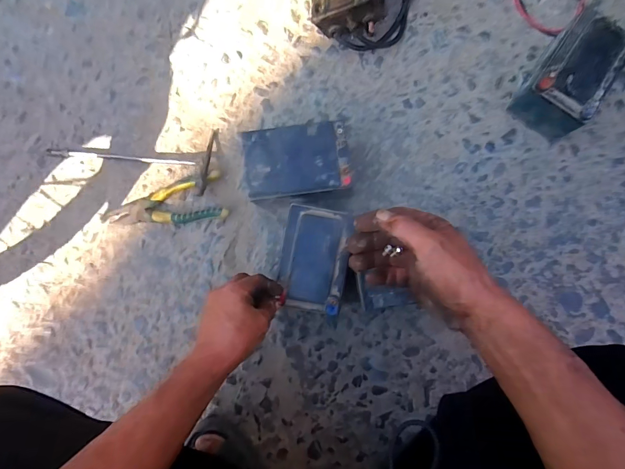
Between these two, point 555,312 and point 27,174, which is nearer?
point 555,312

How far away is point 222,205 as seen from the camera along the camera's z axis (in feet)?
2.03

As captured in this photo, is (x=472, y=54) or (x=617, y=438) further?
(x=472, y=54)

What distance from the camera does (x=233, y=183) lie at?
0.62 metres

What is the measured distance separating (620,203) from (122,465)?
0.77 metres

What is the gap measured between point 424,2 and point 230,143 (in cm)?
40.6

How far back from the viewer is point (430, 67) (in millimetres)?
603

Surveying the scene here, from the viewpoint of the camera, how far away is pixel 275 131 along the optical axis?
52.0cm

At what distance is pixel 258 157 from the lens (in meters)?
0.51

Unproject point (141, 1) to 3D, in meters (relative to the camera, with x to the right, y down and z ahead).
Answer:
(-0.289, -0.395, 0.657)

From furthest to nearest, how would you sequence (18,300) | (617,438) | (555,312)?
(18,300) → (555,312) → (617,438)

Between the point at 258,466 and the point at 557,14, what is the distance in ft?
2.98

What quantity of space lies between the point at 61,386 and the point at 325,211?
53.6 centimetres

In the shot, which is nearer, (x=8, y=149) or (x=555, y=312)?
(x=555, y=312)

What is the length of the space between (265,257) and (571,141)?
54.3 centimetres

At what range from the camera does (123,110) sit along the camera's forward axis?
0.65m

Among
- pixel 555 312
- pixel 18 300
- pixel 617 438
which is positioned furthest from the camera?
pixel 18 300

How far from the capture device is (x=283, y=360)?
1.956 feet

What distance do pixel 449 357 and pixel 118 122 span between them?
26.94 inches

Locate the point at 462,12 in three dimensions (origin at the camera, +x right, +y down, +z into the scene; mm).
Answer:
(257, -377, 610)

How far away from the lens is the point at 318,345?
588mm

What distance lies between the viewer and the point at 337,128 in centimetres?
50.9

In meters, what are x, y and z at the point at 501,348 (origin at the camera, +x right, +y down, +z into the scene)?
(0.152, 0.092, 0.274)
